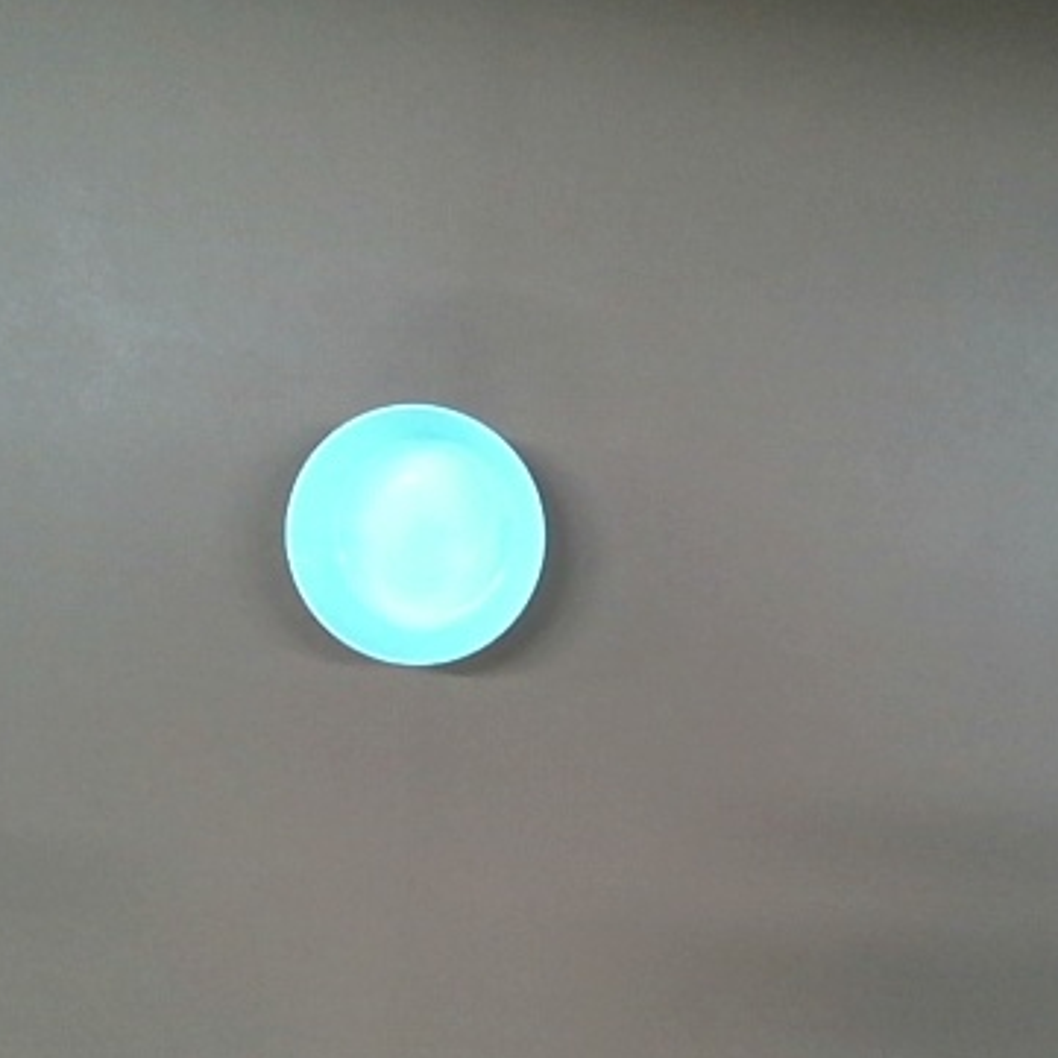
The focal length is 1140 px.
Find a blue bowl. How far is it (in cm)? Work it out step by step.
Location: (417, 537)
Edge pixels: (285, 536), (546, 536)
Apparent size = 546 - 285 = 261 px
Actual size: about 12.3 cm
Depth = focal length * actual size / apparent size = 1140 * 12.3 / 261 = 53.7 cm
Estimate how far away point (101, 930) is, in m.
0.604
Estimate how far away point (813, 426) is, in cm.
55.4
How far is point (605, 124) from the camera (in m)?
0.534
